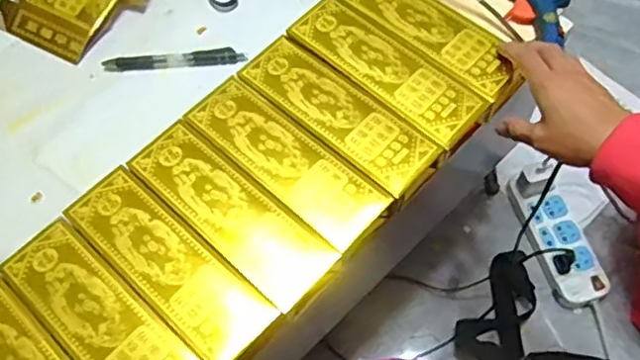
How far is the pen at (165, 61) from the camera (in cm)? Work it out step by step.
Edge pixels: (101, 64), (245, 54)
True size across the view ≈ 14.9 cm
Apparent size = √((245 − 101)² + (64 − 54)²) = 144 px
Focal length ≈ 610 px
Depth = focal length × true size ÷ apparent size = 610 × 14.9 ÷ 144 = 63.1 cm
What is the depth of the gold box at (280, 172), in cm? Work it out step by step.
Edge pixels: (211, 92), (368, 227)
True size across the view ≈ 18.5 cm
Apparent size = √((368 − 211)² + (227 − 92)²) = 207 px
Depth = focal length × true size ÷ apparent size = 610 × 18.5 ÷ 207 = 54.5 cm
